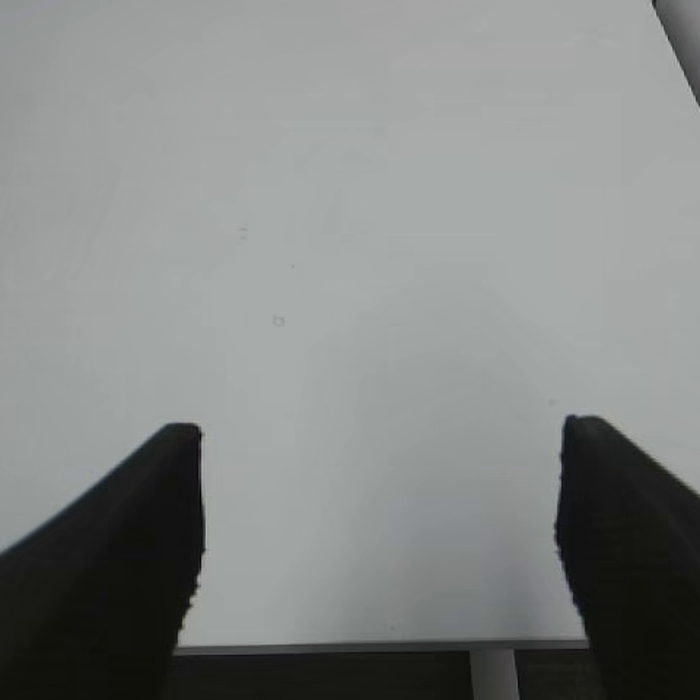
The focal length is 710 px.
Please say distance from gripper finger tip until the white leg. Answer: Close to 28.5 centimetres.
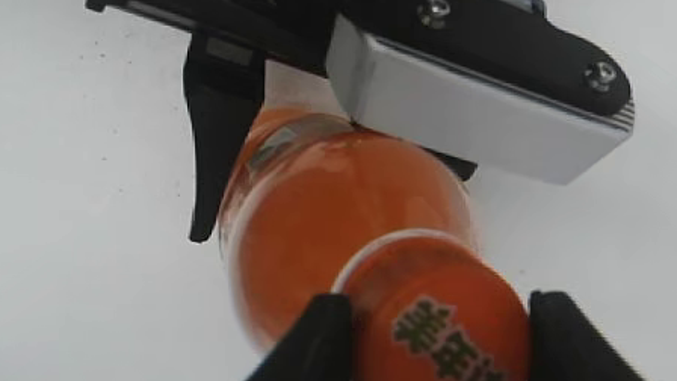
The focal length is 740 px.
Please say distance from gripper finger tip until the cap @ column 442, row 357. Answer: Close to 1.3 centimetres.
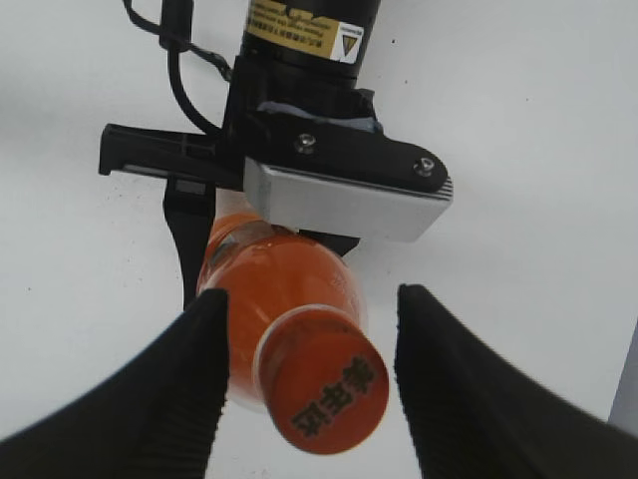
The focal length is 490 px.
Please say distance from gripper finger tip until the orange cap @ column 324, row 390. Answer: Close to 1.6 centimetres.
